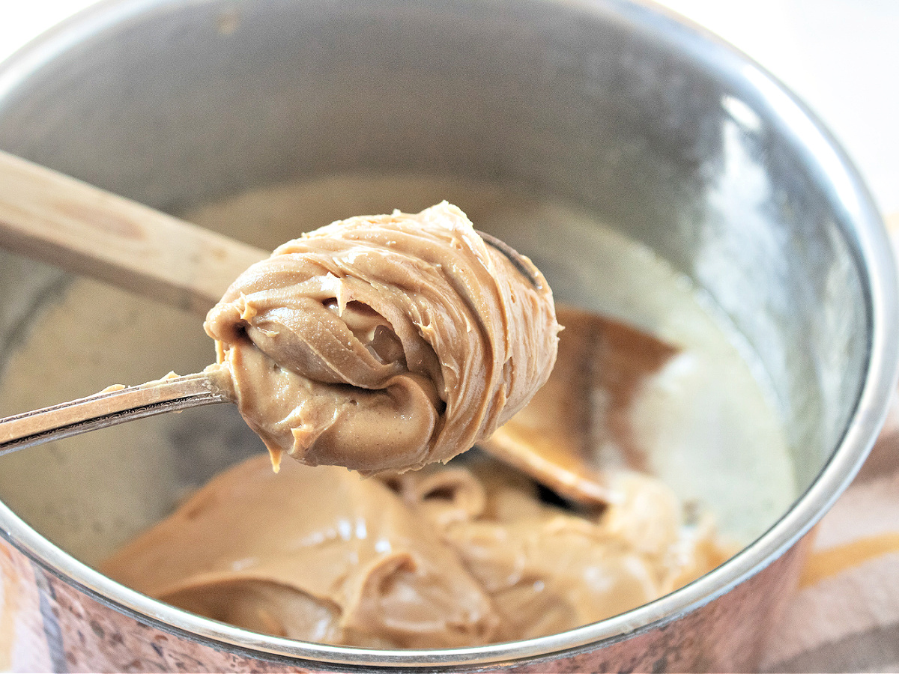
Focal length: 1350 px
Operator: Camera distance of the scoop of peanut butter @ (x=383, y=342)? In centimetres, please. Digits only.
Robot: 20.5
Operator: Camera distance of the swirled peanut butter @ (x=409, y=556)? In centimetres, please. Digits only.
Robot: 26.1
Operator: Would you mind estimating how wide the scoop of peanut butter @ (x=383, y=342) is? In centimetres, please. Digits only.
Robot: 5.1
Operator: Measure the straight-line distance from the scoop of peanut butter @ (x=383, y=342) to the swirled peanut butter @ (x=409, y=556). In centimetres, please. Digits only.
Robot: 7.0
